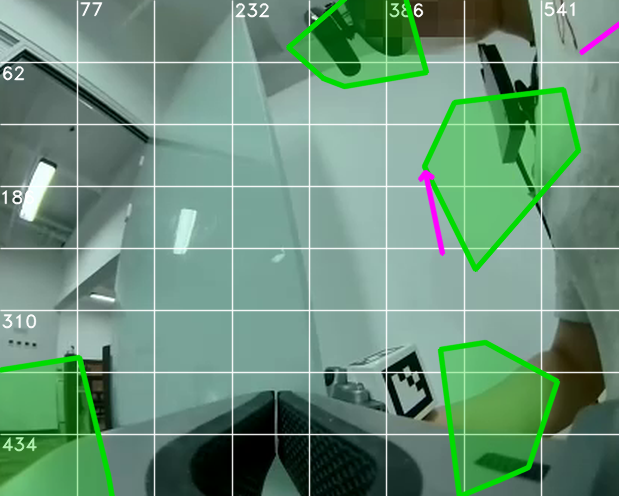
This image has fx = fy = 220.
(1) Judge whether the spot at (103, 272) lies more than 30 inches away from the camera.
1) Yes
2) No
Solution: 1)
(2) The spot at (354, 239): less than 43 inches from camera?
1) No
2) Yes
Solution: 2)
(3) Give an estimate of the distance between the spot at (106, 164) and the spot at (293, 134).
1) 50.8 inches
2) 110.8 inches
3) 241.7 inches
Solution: 2)
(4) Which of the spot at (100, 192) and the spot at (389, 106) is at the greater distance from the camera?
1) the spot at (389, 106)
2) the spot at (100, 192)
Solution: 2)
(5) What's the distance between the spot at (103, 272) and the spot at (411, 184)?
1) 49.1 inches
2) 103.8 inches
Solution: 2)
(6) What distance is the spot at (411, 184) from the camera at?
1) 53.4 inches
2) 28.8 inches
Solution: 2)
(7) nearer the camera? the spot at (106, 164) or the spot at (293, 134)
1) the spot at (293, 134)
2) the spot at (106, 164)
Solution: 1)
